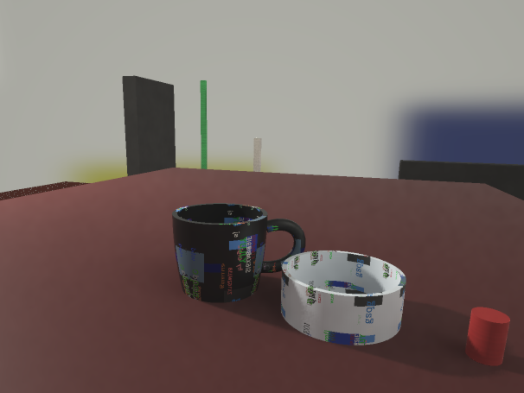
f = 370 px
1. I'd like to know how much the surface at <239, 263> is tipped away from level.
84°
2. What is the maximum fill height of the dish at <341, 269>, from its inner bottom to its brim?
2.9 cm
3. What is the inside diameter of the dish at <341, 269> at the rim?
7.6 cm
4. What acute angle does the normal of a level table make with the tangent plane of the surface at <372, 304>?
0°
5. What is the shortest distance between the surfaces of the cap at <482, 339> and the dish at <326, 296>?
3.7 cm
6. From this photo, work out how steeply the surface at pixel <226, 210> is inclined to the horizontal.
89°
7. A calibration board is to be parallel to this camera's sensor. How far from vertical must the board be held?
10°
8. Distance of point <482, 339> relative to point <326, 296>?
8.7 cm
